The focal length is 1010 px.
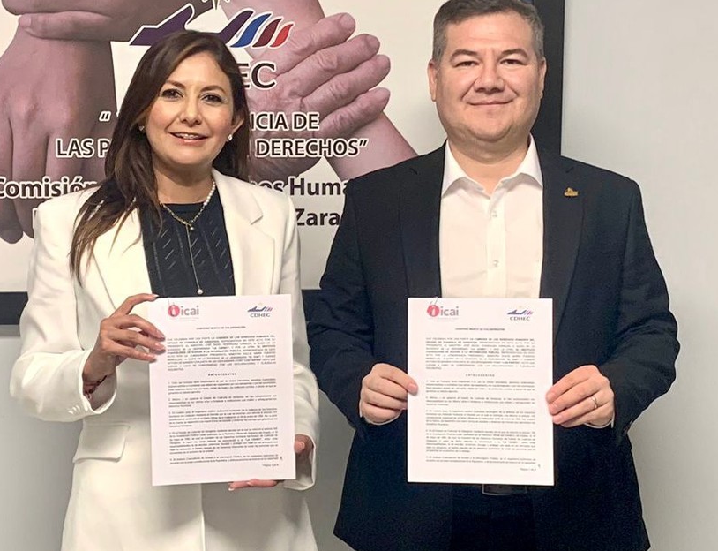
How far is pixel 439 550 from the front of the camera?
166 cm

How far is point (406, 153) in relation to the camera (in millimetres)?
2305

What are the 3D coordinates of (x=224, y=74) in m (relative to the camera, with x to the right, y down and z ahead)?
(-0.22, -0.34, 1.68)

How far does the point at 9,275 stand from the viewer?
221 cm

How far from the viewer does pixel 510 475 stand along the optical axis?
5.18 feet

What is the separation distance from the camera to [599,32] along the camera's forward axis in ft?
7.62

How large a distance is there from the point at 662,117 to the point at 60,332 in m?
1.46

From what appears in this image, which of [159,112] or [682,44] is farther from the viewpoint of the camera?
[682,44]

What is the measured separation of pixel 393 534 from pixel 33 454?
1.00m

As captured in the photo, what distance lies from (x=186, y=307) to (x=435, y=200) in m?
0.48

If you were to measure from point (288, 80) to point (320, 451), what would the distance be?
85cm

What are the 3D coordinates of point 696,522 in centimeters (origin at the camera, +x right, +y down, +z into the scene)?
(81, 59, 245)

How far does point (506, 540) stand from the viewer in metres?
1.68

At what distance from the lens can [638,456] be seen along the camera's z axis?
2428 mm

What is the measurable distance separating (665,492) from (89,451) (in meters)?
1.43

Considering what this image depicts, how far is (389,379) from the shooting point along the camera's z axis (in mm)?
1624

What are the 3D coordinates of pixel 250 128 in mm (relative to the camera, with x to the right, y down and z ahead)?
(-199, -269, 1838)

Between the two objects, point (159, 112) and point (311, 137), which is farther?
point (311, 137)

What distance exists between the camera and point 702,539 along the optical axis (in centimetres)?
245

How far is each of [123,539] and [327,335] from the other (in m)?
0.48

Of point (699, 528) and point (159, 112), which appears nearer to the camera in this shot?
point (159, 112)
